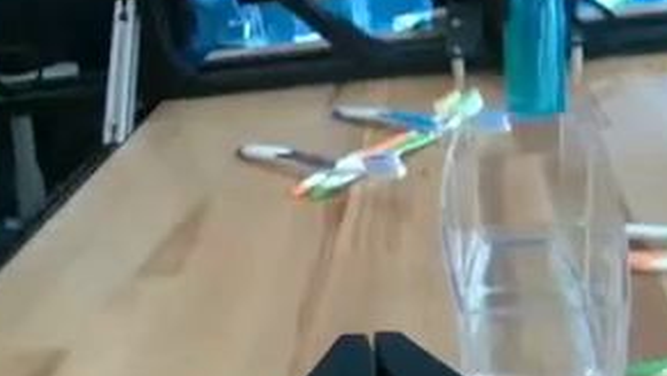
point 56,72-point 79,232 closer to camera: point 79,232
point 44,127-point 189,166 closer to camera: point 189,166
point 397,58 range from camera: 0.762 m
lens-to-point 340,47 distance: 0.772 m
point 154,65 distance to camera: 0.783 m
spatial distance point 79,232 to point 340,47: 0.352 m
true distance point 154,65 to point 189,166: 0.206 m
